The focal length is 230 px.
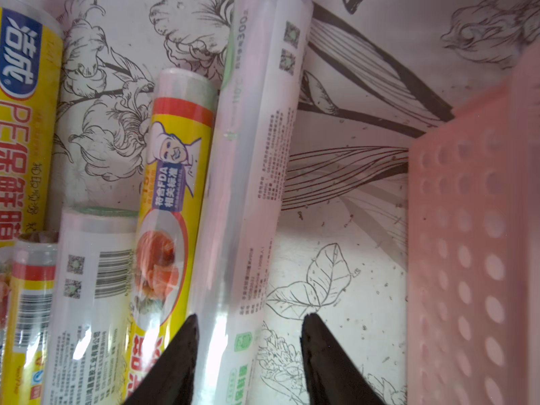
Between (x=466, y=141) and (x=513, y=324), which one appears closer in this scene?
(x=513, y=324)

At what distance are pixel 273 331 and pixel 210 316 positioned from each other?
6.5 cm

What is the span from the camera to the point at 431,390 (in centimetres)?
13.3

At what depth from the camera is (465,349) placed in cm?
10.7

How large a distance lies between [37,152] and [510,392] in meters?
0.28

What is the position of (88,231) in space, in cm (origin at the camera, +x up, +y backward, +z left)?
(-1.6, -12.6, 10.7)

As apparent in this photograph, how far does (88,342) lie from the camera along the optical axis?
0.426ft

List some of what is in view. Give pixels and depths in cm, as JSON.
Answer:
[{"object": "silvery-white roll", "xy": [251, 157], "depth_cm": 12.1}]

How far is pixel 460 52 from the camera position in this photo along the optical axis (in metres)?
0.16

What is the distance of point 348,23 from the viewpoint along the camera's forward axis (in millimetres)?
162

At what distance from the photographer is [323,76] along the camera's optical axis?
0.16 metres

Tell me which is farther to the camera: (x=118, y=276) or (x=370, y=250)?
(x=370, y=250)

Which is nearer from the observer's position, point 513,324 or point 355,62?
point 513,324

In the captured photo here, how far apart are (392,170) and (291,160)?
0.07 meters

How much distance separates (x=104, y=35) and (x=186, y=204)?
15.7cm

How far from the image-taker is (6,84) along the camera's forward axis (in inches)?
5.41

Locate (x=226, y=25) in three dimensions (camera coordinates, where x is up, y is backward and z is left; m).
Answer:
(0.124, -0.167, 0.033)

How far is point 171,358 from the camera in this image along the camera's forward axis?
0.227ft
